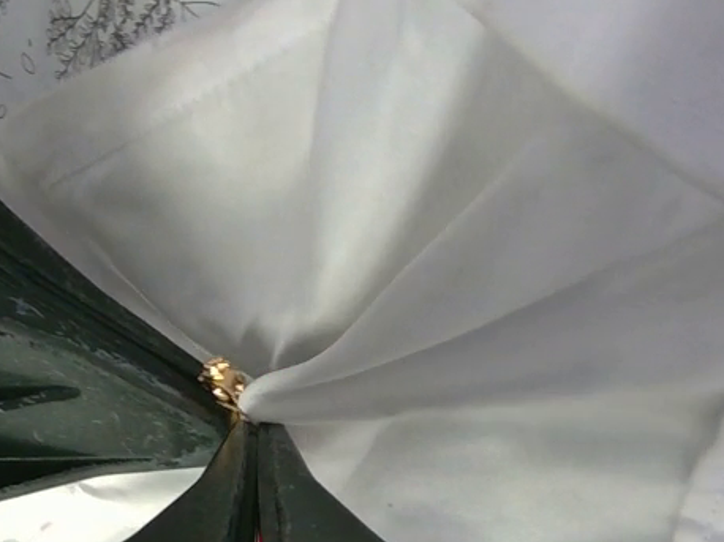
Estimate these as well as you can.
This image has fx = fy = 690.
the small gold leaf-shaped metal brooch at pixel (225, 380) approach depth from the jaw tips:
1 cm
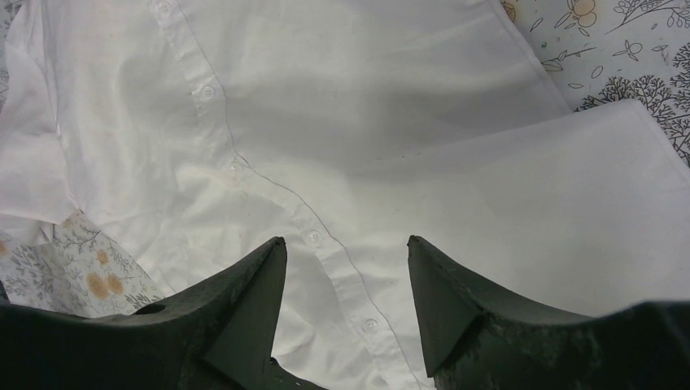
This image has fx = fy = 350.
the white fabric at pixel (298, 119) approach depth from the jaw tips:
14 cm
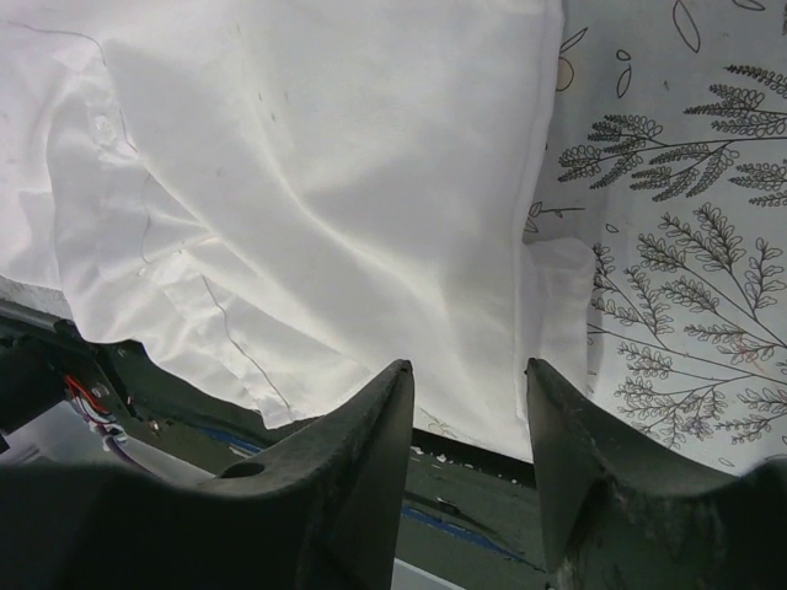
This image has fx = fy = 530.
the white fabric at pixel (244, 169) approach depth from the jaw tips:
9 cm
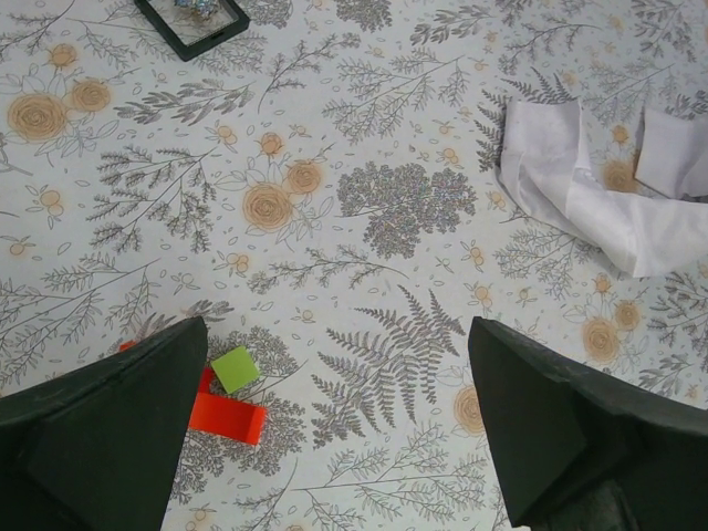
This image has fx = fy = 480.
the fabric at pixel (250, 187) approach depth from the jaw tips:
22 cm
